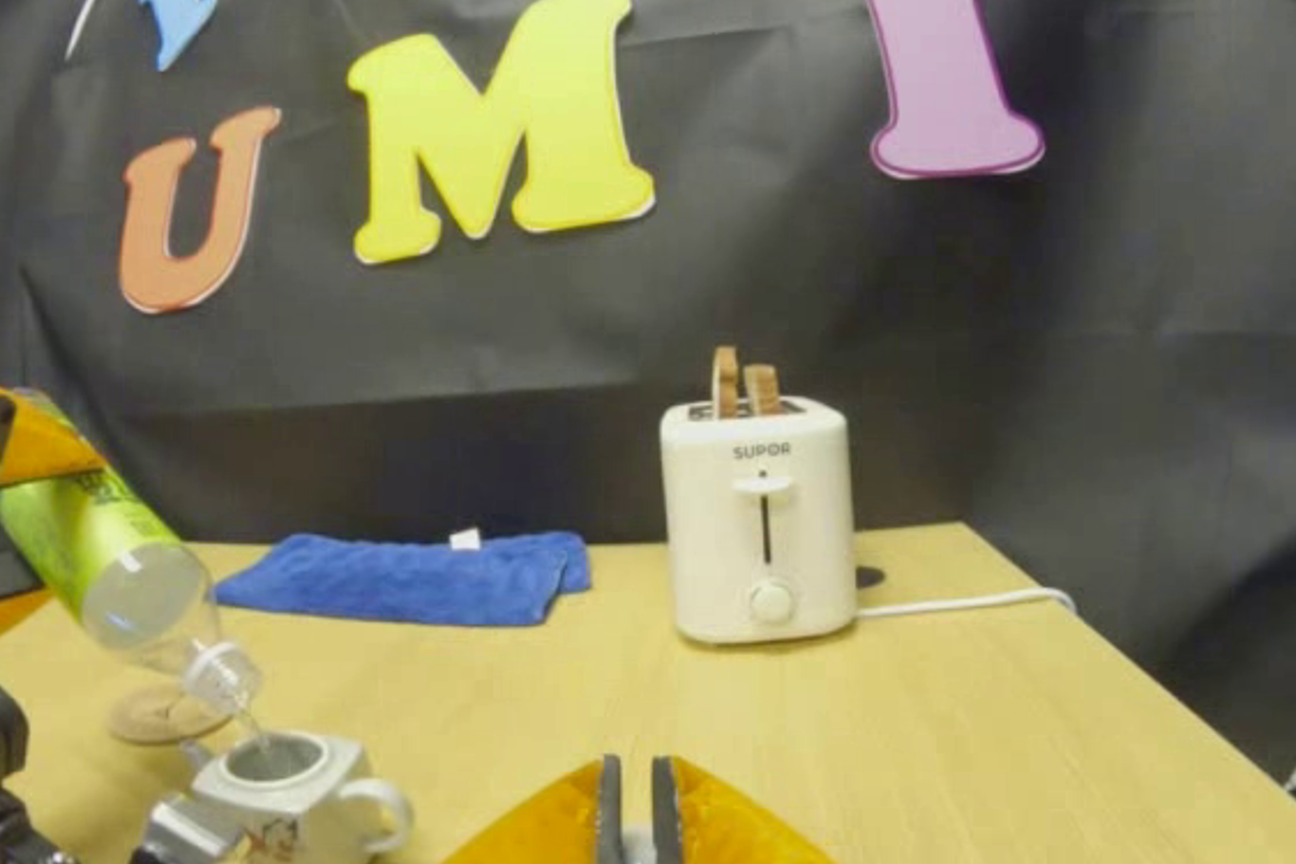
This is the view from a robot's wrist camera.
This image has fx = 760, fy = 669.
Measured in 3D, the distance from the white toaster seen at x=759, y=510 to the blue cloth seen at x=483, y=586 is 277 mm.
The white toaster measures 118 mm across.
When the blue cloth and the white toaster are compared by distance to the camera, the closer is the white toaster.
